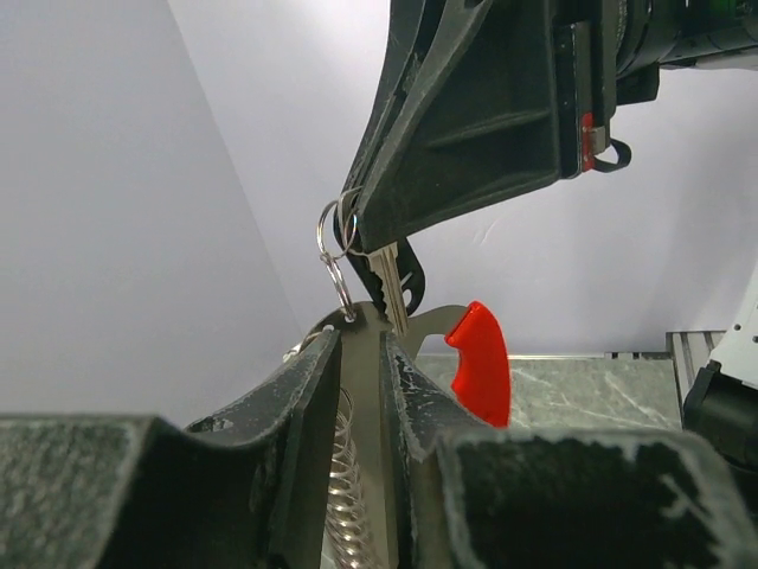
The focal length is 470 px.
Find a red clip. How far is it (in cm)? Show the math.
Location: (482, 378)
Endpoints: (458, 368), (508, 361)
Size in the image = √((508 - 458)² + (368 - 361)²) = 50 px
Actual size ≈ 2.1 cm
Distance = focal length × actual size / size in the image = 470 × 2.1 / 50 = 19.7 cm
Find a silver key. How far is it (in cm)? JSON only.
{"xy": [383, 263], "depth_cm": 14.5}
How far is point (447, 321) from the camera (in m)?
0.177
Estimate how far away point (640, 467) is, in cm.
3.2
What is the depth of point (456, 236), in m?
0.772
